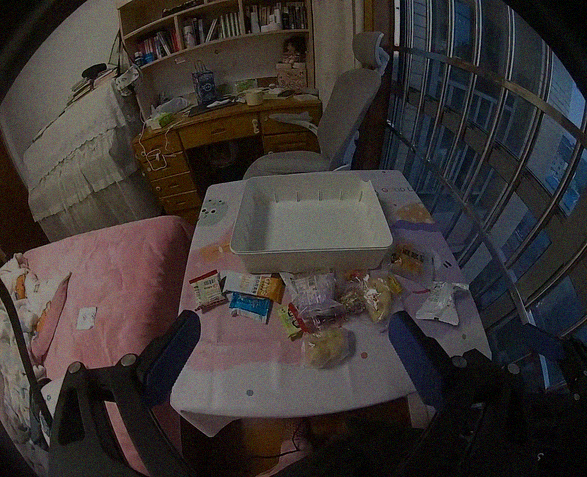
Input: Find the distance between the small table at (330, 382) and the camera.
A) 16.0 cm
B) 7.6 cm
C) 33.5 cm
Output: C)
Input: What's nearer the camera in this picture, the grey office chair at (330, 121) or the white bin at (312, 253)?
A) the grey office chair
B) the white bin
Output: B)
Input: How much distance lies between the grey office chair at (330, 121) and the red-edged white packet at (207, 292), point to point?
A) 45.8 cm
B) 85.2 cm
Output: B)
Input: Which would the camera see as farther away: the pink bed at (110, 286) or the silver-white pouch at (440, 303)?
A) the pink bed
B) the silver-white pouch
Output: A)
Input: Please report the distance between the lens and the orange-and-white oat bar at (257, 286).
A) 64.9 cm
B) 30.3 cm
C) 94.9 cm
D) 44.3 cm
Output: D)
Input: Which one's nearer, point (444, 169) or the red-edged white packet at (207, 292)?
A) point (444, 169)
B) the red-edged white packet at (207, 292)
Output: B)
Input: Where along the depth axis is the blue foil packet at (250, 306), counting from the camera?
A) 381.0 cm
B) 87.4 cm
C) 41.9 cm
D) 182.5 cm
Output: C)
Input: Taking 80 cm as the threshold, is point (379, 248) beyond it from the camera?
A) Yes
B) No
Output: B)
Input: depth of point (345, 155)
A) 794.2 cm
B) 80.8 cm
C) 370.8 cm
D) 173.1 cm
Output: B)
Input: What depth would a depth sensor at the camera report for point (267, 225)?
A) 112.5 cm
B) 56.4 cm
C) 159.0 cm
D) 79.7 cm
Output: B)
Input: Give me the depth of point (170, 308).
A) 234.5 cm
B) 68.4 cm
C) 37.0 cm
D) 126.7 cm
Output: B)
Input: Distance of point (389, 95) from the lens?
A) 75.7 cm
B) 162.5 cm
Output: A)
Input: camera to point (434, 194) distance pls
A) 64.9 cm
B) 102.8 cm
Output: A)
